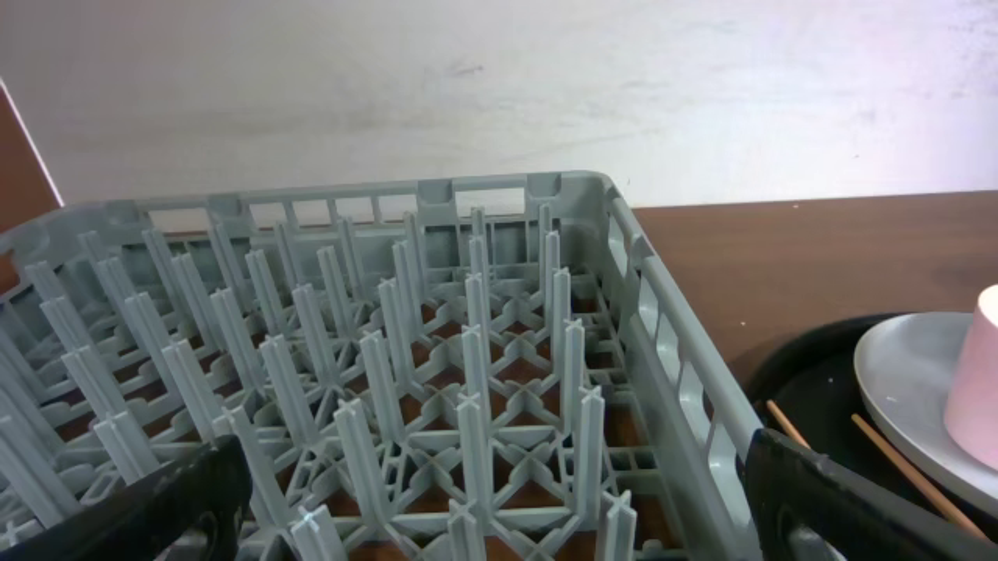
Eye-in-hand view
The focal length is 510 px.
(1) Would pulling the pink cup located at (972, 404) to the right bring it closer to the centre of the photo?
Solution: no
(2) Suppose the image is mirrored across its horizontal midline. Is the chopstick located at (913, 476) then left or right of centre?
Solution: right
